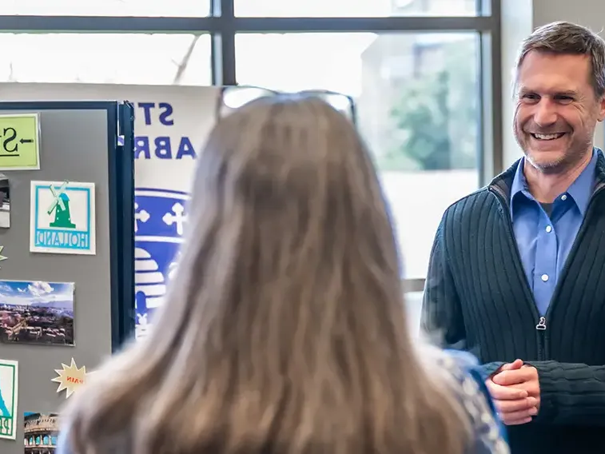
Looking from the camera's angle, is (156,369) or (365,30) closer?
(156,369)

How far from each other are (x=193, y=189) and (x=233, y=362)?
0.55 ft

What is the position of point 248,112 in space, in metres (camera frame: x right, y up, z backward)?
(-0.05, 0.10, -0.87)

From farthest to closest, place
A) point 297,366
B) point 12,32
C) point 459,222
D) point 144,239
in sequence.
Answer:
point 12,32
point 144,239
point 459,222
point 297,366

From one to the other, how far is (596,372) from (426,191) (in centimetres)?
205

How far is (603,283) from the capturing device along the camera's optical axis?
5.37 feet

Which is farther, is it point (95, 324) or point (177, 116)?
point (177, 116)

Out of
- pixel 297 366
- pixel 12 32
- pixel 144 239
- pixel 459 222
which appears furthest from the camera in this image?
pixel 12 32

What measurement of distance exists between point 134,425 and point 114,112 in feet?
4.04

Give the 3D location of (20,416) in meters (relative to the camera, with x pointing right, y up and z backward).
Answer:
(-0.58, -0.39, -2.09)

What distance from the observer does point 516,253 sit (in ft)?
5.66

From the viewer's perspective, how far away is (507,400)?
1.57 metres

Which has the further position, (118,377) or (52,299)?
(52,299)

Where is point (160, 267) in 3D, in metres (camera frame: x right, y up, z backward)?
(-0.34, -0.10, -2.41)

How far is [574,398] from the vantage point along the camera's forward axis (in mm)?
1576

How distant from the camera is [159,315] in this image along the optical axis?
91 centimetres

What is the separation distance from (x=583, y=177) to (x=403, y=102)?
1884mm

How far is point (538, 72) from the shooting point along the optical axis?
1.75 m

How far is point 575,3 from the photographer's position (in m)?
3.29

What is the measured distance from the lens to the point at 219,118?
896 mm

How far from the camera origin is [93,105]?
200cm

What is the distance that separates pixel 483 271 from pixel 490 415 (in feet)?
2.61

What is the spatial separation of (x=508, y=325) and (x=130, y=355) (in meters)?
0.95
